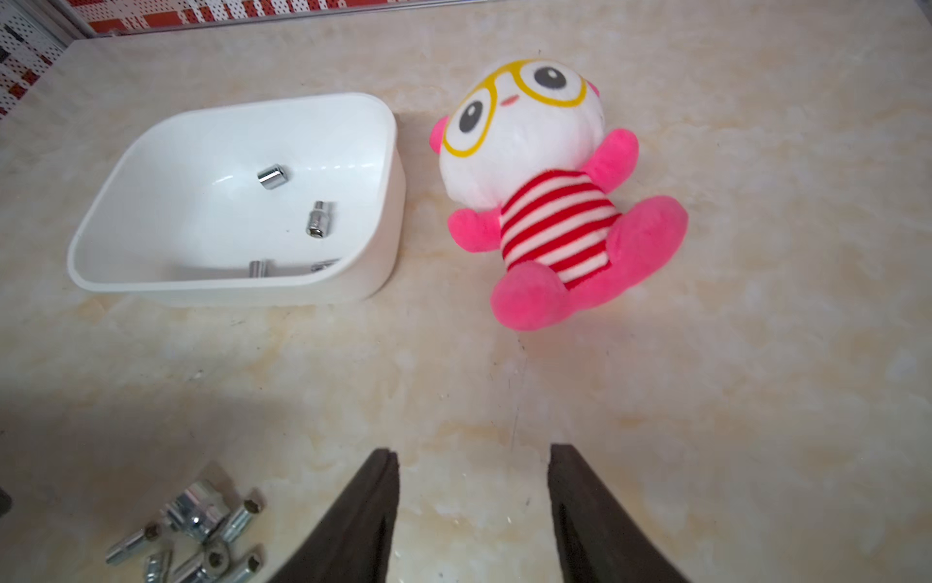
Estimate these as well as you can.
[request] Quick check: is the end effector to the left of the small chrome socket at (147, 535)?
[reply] nope
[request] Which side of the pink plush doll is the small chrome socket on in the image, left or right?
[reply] left
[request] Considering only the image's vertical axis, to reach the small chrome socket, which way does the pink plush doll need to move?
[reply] down
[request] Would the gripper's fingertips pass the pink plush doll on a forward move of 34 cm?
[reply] yep
